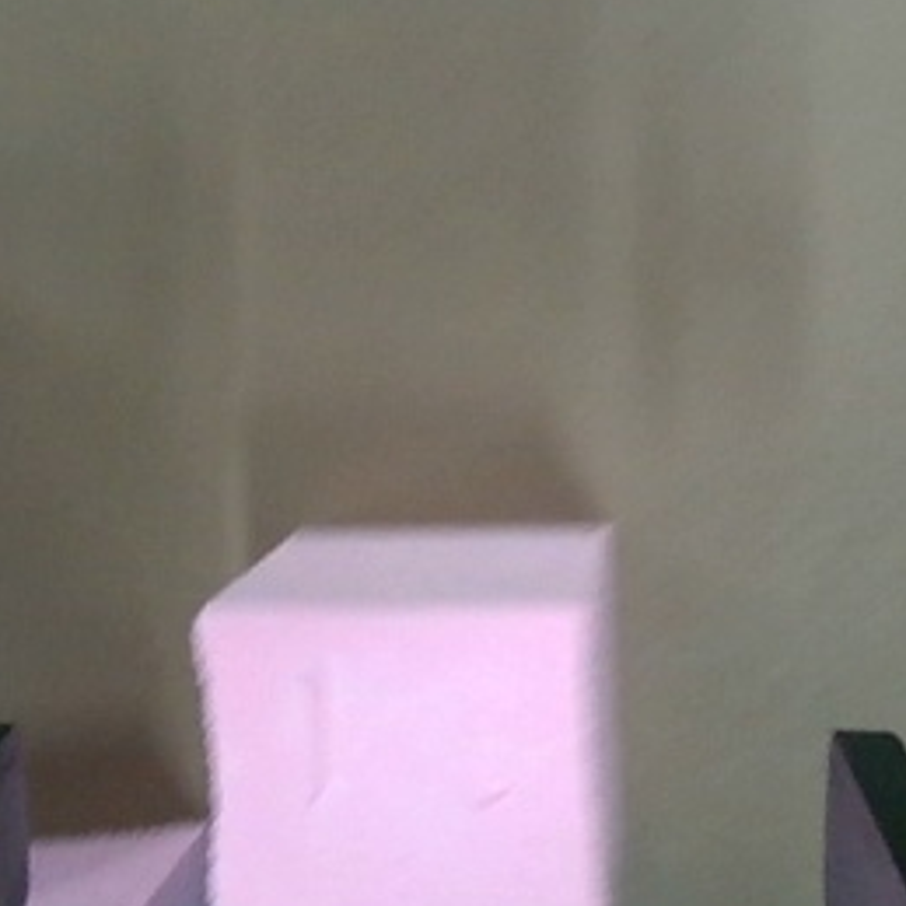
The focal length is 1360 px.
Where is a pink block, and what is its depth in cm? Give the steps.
Position in the image: (411, 718)
Edges: (211, 759), (613, 759)
Size in the image = 613 - 211 = 402 px
Real size ~ 6.1 cm
Depth = focal length * real size / size in the image = 1360 * 6.1 / 402 = 20.6 cm
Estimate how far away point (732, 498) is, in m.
0.256
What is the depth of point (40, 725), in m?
0.272
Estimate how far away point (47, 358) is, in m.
0.269
